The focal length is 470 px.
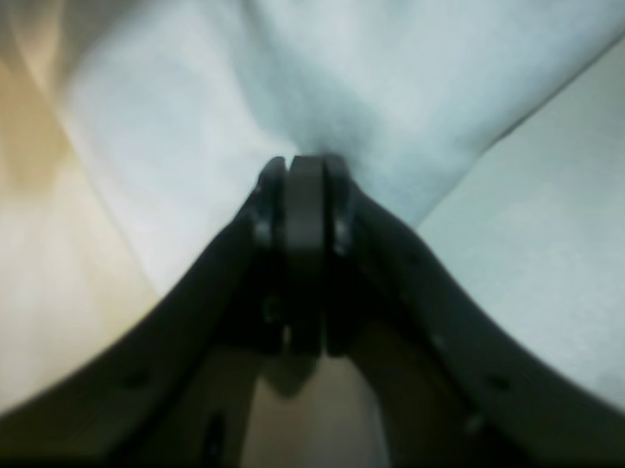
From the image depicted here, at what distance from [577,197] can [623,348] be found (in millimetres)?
34

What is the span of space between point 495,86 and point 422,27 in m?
0.025

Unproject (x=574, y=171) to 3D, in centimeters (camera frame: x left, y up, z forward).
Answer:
(-6.1, 1.5, 10.5)

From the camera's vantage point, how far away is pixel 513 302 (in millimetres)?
106

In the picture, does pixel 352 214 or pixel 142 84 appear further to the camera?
pixel 142 84

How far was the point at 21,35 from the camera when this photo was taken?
151 millimetres

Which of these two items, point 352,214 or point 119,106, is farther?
point 119,106

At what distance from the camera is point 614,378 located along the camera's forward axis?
0.100 meters

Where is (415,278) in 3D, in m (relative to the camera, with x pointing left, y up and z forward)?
(-0.017, -0.007, 0.077)

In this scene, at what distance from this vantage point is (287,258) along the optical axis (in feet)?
0.304

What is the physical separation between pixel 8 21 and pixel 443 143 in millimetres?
139

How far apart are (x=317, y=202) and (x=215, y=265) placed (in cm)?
2.4

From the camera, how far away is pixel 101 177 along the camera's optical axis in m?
0.144

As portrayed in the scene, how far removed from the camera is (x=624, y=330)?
0.326ft

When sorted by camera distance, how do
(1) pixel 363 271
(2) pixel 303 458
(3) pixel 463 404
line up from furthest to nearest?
(2) pixel 303 458
(1) pixel 363 271
(3) pixel 463 404

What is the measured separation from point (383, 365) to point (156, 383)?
0.126 feet

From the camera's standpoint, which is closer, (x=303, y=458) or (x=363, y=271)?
(x=363, y=271)

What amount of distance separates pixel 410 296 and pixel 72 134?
0.122 meters

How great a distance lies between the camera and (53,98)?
150mm

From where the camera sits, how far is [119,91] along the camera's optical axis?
0.146 metres

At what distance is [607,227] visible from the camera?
0.102m

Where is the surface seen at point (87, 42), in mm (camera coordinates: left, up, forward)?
(69, 60, 149)

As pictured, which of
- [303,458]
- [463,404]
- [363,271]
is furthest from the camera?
[303,458]
